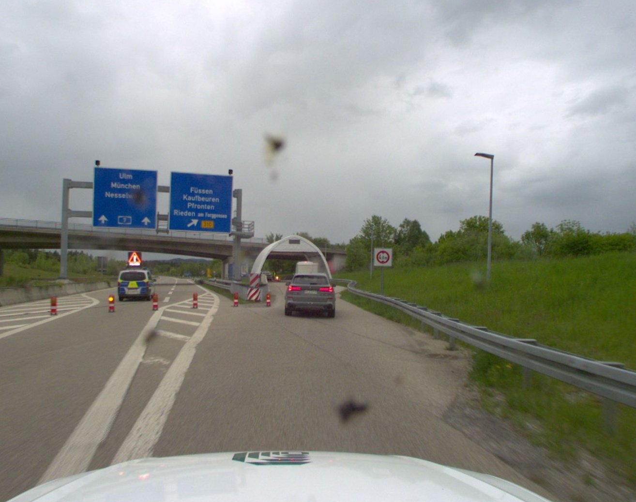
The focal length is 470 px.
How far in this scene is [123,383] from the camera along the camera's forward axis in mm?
6305

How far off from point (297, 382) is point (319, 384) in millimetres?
321

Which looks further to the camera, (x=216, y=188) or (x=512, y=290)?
(x=216, y=188)

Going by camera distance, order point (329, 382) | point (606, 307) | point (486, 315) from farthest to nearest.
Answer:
point (486, 315)
point (606, 307)
point (329, 382)

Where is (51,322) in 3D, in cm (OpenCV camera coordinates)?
(-886, 233, 1445)

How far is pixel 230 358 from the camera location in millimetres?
8433

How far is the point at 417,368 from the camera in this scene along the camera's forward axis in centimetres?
813

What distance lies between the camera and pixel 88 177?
36.8m

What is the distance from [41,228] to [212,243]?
85.9ft

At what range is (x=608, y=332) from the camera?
1071 cm

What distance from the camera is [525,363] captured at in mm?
6133

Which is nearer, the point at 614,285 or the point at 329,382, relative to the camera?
the point at 329,382

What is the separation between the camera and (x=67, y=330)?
40.7 feet

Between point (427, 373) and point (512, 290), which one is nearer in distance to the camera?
point (427, 373)

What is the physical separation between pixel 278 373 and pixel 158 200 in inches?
1373

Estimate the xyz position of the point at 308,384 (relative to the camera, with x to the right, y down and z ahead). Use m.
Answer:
(-0.17, 1.84, 6.49)

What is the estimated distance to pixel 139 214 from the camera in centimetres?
3818

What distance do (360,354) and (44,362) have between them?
19.1ft

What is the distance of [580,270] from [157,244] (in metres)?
65.5

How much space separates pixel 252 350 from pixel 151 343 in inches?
98.5

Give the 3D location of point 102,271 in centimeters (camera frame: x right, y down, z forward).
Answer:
(-2744, 250, 5635)

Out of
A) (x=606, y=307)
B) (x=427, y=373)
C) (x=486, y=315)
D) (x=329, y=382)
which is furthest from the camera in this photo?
(x=486, y=315)

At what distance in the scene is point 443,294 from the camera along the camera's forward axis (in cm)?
2141
